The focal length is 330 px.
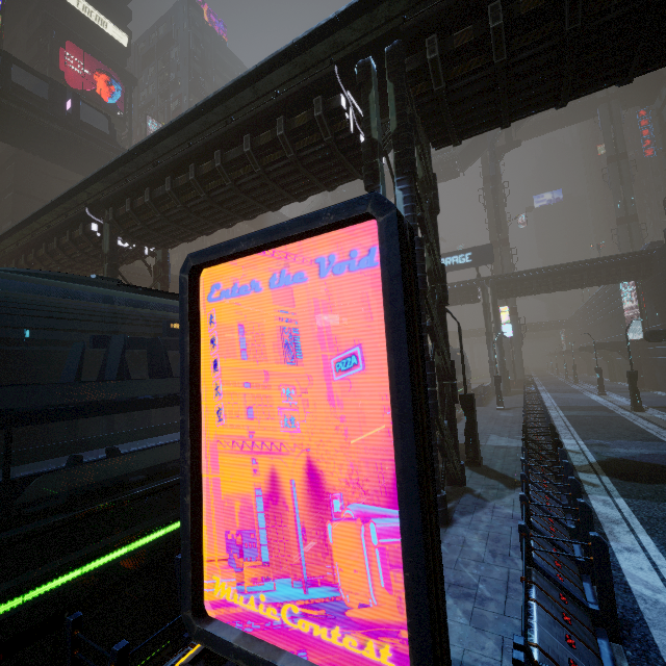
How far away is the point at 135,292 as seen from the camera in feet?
18.4

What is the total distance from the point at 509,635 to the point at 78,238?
2097 centimetres

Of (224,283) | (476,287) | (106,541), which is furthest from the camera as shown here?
(224,283)

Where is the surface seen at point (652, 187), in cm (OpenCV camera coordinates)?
(6156, -2793, 6406)

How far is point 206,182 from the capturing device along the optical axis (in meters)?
12.0

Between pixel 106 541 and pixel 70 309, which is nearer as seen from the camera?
pixel 106 541

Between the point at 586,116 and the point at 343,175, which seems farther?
the point at 586,116

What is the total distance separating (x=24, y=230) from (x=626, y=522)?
2734 cm

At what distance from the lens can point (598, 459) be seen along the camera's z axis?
11.6 metres

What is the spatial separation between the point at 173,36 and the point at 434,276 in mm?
65912

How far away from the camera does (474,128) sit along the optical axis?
9484 millimetres

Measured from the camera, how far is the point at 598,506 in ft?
26.3

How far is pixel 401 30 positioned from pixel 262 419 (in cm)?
1088

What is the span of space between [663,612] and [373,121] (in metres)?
11.0

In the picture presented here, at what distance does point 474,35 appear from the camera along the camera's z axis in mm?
7387

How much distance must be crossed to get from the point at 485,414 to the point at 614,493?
14.5 m

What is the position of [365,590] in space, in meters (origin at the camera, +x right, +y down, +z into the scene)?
(0.54, 4.21, 5.45)

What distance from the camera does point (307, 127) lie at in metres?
9.80

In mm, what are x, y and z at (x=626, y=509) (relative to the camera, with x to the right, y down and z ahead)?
(6856, 4113, 7766)

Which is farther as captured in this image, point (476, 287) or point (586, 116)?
point (586, 116)

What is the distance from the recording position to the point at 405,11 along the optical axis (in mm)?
8062

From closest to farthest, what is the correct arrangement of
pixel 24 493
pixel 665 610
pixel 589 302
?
1. pixel 24 493
2. pixel 665 610
3. pixel 589 302

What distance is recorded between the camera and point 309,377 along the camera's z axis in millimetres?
9508
